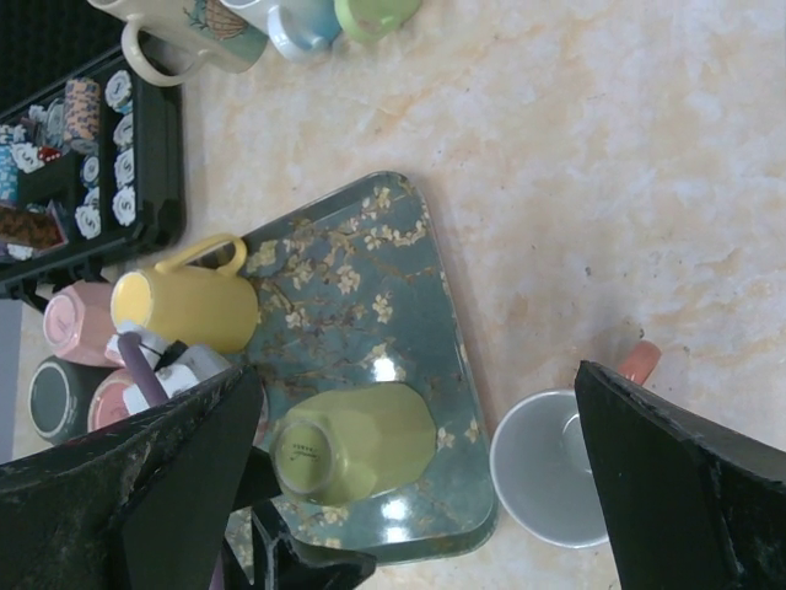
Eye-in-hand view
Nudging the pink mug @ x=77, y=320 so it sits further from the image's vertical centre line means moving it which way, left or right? Left.
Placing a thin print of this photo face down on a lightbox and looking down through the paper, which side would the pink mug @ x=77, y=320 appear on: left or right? Right.
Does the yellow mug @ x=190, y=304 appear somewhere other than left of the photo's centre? No.
